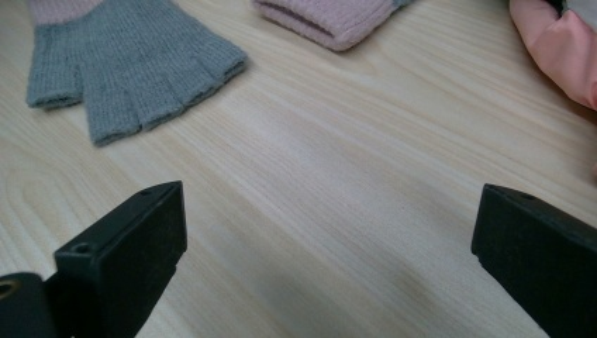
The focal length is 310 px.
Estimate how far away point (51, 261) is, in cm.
13.1
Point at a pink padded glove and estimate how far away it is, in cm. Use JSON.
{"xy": [555, 48], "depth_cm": 15.3}
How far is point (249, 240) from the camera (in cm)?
13.2
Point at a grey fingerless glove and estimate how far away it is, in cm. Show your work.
Position in the image: (134, 64)
Edge pixels: (27, 102), (213, 32)
Apparent size = √((213 − 27)² + (102 − 32)²) = 199 px
Physical size ≈ 11.0 cm
Distance = focal length × physical size / apparent size = 310 × 11.0 / 199 = 17.1 cm
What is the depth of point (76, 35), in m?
0.196
